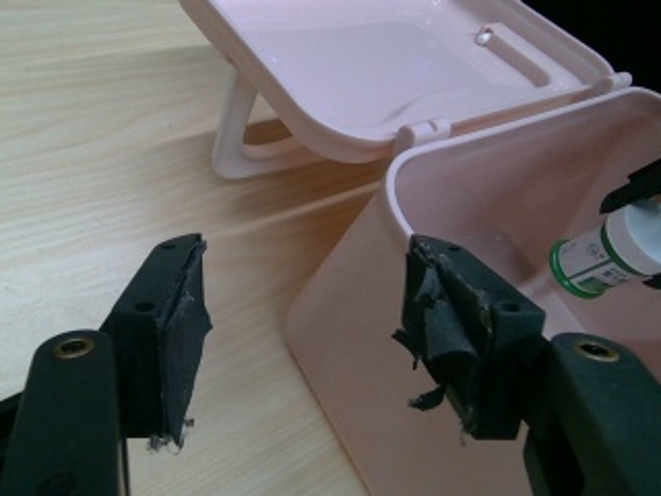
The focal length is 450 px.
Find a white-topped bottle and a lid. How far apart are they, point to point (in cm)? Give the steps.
White-topped bottle: at (637, 244), depth ≈ 22.8 cm
Lid: at (364, 67), depth ≈ 24.4 cm
Difference in the image plane ≈ 16.7 cm
Depth difference = 24.4 - 22.8 = 1.6 cm
Total distance = √(difference in the image plane² + depth difference²) = √(16.7² + 1.6²) = 16.8 cm
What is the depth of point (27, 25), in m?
0.31
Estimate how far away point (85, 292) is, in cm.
22.8
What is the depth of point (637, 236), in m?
0.23
